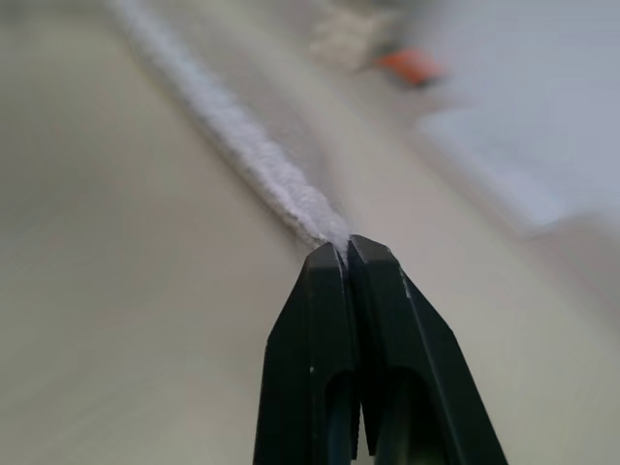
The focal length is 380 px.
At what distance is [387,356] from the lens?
0.058 m

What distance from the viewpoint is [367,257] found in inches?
3.10

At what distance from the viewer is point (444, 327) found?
0.214ft

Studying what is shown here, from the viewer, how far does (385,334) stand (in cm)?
6.1

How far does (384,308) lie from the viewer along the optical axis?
6.5 centimetres

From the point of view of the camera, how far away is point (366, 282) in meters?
0.072

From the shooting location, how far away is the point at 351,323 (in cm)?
7.2

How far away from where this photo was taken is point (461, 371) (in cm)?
6.0

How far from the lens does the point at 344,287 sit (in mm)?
75
